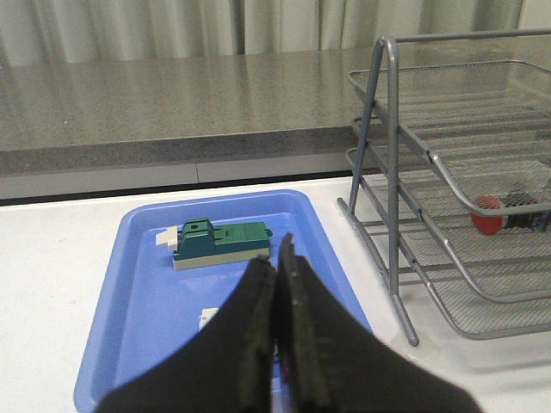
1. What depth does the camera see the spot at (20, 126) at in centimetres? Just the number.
74.2
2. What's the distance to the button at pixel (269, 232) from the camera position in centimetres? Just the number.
55.1
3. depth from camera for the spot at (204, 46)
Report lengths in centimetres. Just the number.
127.2
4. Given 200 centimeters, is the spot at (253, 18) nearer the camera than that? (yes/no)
Yes.
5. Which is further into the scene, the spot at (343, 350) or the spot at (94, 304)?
spot at (94, 304)
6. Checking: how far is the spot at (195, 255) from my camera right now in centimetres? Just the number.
52.0
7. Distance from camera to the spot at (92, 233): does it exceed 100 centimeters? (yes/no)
No.
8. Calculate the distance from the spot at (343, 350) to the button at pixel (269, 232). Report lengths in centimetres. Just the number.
47.9
